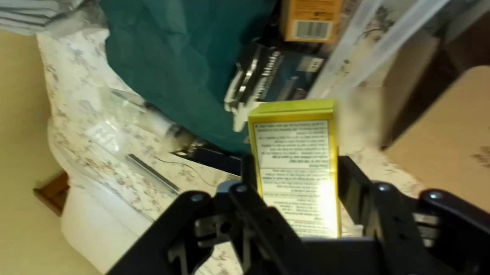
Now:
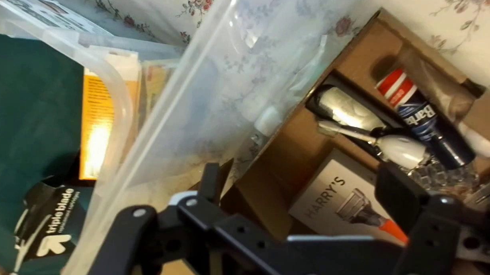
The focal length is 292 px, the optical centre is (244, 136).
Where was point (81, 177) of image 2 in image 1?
[287, 38]
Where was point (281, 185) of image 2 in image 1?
[478, 54]
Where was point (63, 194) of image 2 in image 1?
[270, 57]
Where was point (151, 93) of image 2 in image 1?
out of view
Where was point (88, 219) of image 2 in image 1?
[323, 76]
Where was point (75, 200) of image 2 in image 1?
[278, 65]
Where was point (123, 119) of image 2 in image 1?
out of view
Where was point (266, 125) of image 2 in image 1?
out of view
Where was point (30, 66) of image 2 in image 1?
out of view
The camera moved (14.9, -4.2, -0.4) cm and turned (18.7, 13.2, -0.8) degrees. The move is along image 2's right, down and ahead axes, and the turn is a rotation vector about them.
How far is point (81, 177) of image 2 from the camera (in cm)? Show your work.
Match in image 1: (287, 38)
Lens distortion: small
Corrected for the turn = (287, 38) rotated by (-18.7, -13.2, 0.8) degrees = (219, 138)
Shift in x = 219 - 81 = 138 px
Pixels from centre = 219 - 244 = -25 px
Depth = (focal length * move right - pixels from centre * move ahead) / shift = (292 * 14.9 - (-25) * (-0.4)) / 138 = (4350.8 - 10) / 138 = 4340.8 / 138 = 31.5 cm
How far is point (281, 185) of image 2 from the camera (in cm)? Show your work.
Match in image 1: (478, 54)
Lens distortion: small
Corrected for the turn = (478, 54) rotated by (-18.7, -13.2, 0.8) degrees = (378, 158)
Shift in x = 378 - 281 = 97 px
Pixels from centre = 378 - 244 = 134 px
Depth = (focal length * move right - pixels from centre * move ahead) / shift = (292 * 14.9 - 134 * (-0.4)) / 97 = (4350.8 - (-53.6)) / 97 = 4404.4 / 97 = 45.4 cm
